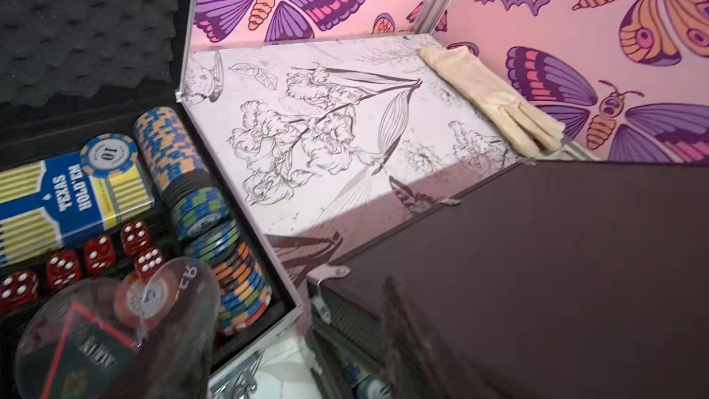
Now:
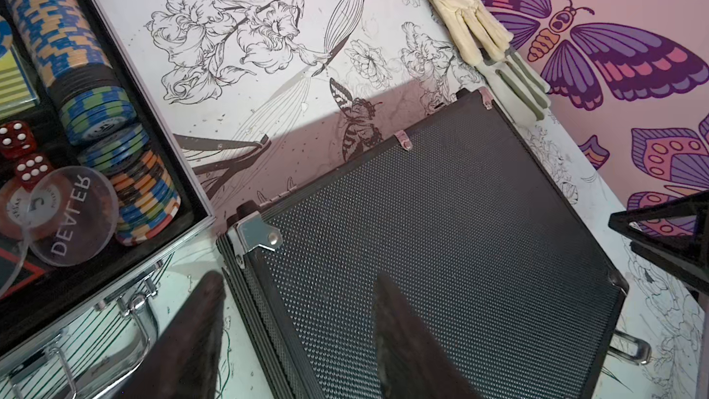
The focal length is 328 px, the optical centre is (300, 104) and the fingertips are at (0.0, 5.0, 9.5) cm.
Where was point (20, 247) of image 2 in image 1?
[137, 336]
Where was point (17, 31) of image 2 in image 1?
[141, 149]
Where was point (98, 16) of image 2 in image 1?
[197, 134]
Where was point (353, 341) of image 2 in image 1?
out of view
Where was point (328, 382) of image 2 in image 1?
out of view
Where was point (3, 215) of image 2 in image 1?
[123, 306]
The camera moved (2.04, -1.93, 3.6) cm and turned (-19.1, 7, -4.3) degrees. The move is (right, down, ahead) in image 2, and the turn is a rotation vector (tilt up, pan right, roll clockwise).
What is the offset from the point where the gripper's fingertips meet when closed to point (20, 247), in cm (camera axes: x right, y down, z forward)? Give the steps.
In image 1: (137, 336)
Lens distortion: small
Without the rotation = (137, 336) rotated by (19.1, -7, 4.3) degrees = (102, 196)
Parallax in x = 102 - 20 = 82 px
Pixels from centre = 102 - 300 = -198 px
Depth = (focal length · move right - pixels from centre · move ahead) / parallax = (328 · 2.04 - (-198) · 3.6) / 82 = (669.12 - (-712.8)) / 82 = 1381.92 / 82 = 16.9 cm
Right of the camera ≈ -14.5 cm
Down from the camera ≈ 6.9 cm
Offset = (right, down, depth) - fingertips = (-14.5, 6.9, 16.9) - (0.0, 5.0, 9.5) = (-14.5, 1.9, 7.4) cm
If I closed now, would that point be between the fingertips? no
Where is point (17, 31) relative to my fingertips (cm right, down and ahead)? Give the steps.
In image 1: (141, 149)
Lens distortion: small
Without the rotation = (141, 149) rotated by (19.1, -7, 4.3) degrees = (86, 23)
Parallax in x = 86 - 17 = 69 px
Pixels from centre = 86 - 300 = -214 px
Depth = (focal length · move right - pixels from centre · move ahead) / parallax = (328 · 2.04 - (-214) · 3.6) / 69 = (669.12 - (-770.4)) / 69 = 1439.52 / 69 = 20.9 cm
Right of the camera ≈ -18.0 cm
Down from the camera ≈ -4.3 cm
Offset = (right, down, depth) - fingertips = (-18.0, -4.3, 20.9) - (0.0, 5.0, 9.5) = (-18.0, -9.3, 11.4) cm
If I closed now, would that point be between the fingertips? no
